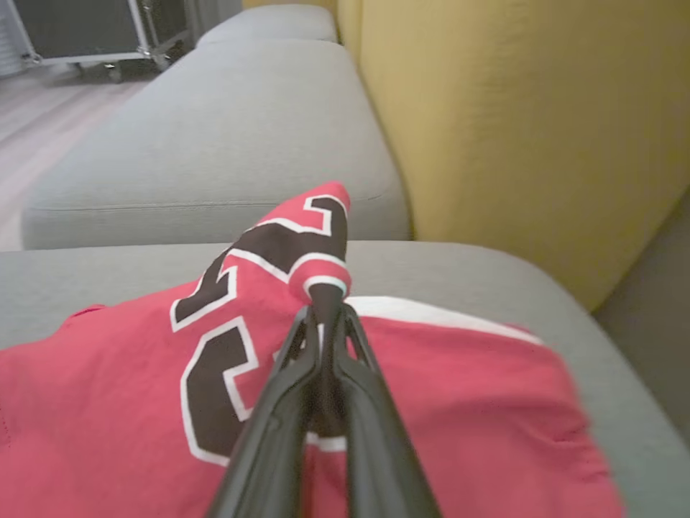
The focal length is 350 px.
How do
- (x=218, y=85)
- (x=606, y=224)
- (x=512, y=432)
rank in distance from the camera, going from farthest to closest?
(x=218, y=85)
(x=606, y=224)
(x=512, y=432)

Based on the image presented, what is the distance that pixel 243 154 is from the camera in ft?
1.656

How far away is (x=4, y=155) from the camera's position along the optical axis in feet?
4.415

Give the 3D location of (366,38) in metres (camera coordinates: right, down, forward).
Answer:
(0.060, -0.643, 1.087)

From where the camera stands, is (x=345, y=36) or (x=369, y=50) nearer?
(x=369, y=50)

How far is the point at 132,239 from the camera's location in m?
0.446

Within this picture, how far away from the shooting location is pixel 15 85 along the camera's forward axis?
2.173 m

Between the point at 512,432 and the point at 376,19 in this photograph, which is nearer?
the point at 512,432

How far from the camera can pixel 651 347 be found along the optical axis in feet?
1.555

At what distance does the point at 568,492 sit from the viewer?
5.89 inches

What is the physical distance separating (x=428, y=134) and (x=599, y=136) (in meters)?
0.180

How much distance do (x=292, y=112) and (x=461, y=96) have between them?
0.327 meters

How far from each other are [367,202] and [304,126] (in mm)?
204

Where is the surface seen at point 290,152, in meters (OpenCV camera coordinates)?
(-0.078, -0.151, 0.516)

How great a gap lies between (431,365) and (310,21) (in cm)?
183.2

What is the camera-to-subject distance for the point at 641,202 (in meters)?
0.422

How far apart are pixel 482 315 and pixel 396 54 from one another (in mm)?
558

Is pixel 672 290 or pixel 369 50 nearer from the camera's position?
pixel 672 290

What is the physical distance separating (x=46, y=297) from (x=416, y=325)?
0.276 m

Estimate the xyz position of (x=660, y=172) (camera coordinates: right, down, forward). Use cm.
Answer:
(34.0, -9.3, 39.9)

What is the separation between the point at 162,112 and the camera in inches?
24.48

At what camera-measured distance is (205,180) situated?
46.6 cm

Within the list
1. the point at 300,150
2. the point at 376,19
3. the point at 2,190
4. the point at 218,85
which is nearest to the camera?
the point at 300,150
